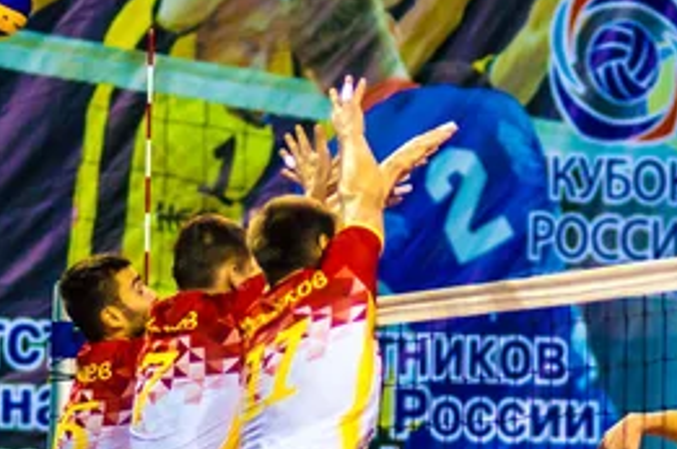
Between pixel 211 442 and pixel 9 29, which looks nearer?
pixel 211 442

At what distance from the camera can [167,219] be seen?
12639mm

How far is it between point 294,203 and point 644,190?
21.8 ft

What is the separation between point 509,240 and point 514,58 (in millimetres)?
1006

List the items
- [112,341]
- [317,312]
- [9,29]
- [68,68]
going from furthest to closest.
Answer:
[68,68] > [9,29] > [112,341] > [317,312]

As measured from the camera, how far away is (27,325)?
484 inches

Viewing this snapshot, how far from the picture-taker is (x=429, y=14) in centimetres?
1315

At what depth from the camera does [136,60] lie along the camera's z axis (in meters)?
12.6

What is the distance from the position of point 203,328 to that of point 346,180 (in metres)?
0.85

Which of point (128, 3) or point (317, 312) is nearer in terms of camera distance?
point (317, 312)

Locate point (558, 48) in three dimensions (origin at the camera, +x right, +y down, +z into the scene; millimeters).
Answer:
(1220, -975, 13288)

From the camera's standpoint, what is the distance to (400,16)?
43.0ft

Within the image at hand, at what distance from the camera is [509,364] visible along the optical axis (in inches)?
512

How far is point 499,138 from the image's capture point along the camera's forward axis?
1317 cm

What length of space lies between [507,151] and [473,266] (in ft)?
2.18

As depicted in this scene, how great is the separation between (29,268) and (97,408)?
14.7 feet

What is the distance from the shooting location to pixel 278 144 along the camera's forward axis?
12.8 meters

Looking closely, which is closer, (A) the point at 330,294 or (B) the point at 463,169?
(A) the point at 330,294

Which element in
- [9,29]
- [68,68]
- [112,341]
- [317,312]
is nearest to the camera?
[317,312]

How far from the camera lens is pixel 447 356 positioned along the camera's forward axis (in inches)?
511

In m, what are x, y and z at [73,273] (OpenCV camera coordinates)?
(-0.88, 0.17, 8.04)

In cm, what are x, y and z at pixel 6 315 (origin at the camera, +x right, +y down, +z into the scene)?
(-170, 46, 1229)

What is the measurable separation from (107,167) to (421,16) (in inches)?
76.8
